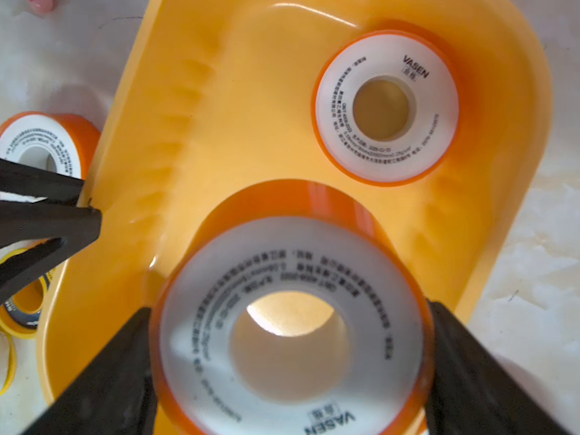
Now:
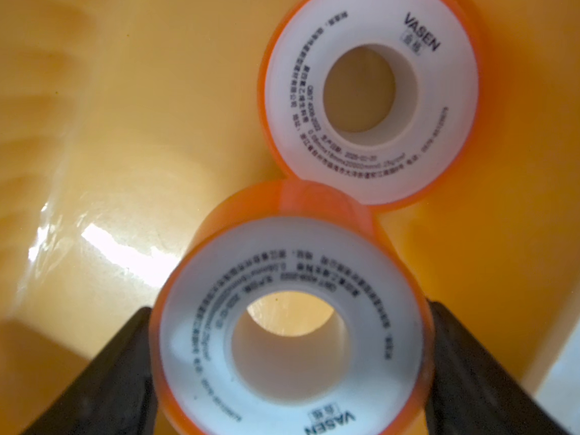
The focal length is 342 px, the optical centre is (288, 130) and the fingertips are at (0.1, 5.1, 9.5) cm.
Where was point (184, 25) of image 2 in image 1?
[266, 72]
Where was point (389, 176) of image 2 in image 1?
[400, 162]
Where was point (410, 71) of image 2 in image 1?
[410, 92]
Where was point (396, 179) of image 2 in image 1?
[406, 164]
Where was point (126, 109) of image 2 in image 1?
[230, 125]
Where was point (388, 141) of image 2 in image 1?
[398, 138]
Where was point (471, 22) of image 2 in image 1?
[448, 59]
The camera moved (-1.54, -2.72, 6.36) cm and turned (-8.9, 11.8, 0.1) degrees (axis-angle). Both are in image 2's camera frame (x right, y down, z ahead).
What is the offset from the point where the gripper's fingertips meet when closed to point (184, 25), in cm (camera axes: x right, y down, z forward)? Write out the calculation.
Match in image 1: (266, 72)
Lens distortion: small, but non-square pixels can throw off triangulation
Depth ≈ 13.2 cm
Right of the camera ≈ -4.0 cm
Down from the camera ≈ -3.8 cm
From the fingertips = (right, down, depth) - fingertips = (-4.0, -3.8, 13.2) - (0.1, 5.1, 9.5) = (-4.1, -8.9, 3.7) cm
Between the fingers? no
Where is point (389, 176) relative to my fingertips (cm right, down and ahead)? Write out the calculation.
Match in image 1: (400, 162)
Lens distortion: small
Without the rotation = (400, 162) rotated by (8.9, -11.8, -0.1) degrees = (326, 108)
Disparity in y = 108 - 176 = -68 px
Pixels from centre = 108 - 130 = -22 px
Depth = (focal length * move down - pixels from centre * move ahead) / disparity = (342 * (-2.72) - (-22) * 6.36) / (-68) = (-930.24 - (-139.92)) / (-68) = -790.32 / (-68) = 11.6 cm
Right of the camera ≈ 3.4 cm
Down from the camera ≈ 1.4 cm
From the fingertips = (right, down, depth) - fingertips = (3.4, 1.4, 11.6) - (0.1, 5.1, 9.5) = (3.3, -3.7, 2.1) cm
Between the fingers? no
